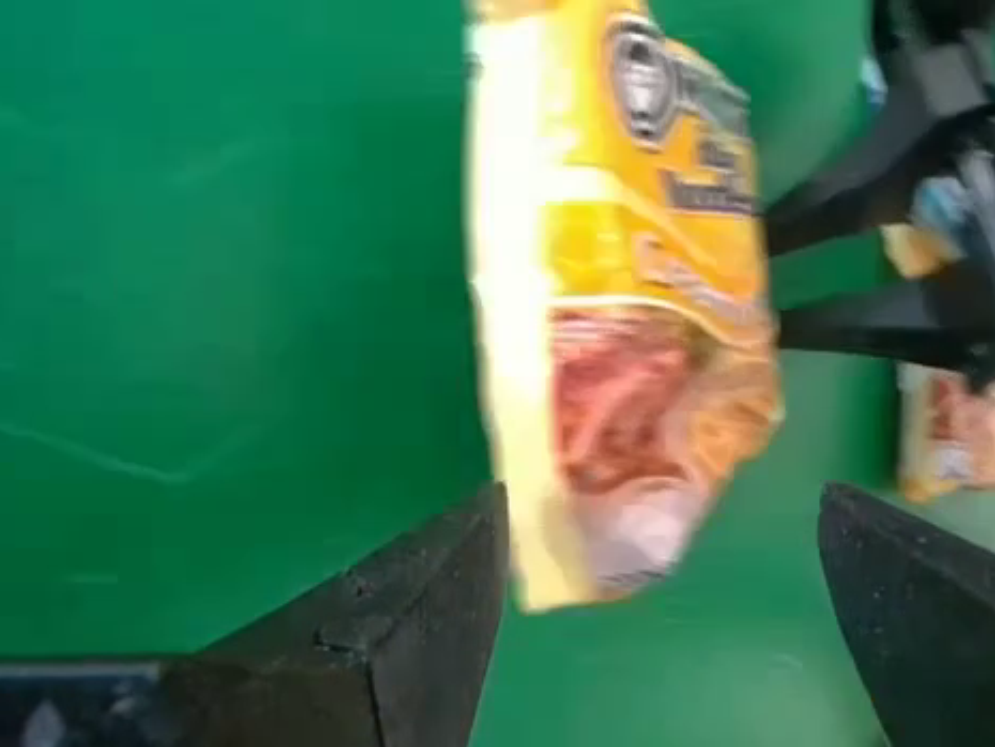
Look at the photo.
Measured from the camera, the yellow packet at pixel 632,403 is 12.6 cm away.
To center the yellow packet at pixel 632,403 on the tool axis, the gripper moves 0.5 cm to the left and 1.0 cm up.
